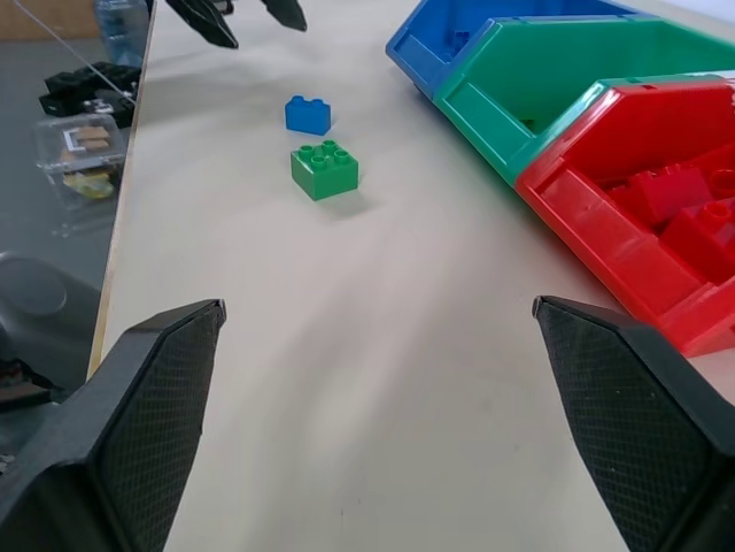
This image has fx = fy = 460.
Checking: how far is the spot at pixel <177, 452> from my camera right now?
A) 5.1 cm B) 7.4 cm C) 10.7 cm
B
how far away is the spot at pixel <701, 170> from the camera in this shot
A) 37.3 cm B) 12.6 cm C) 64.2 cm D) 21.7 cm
D
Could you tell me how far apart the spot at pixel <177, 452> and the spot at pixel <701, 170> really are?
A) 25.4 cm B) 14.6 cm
A
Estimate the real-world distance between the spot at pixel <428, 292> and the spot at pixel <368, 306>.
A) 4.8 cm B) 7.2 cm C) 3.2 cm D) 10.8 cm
C
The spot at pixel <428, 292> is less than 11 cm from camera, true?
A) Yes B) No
B
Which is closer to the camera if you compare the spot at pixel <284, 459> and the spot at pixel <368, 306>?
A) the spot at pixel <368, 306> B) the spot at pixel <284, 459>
B
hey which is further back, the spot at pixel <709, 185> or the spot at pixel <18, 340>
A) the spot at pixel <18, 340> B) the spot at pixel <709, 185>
A
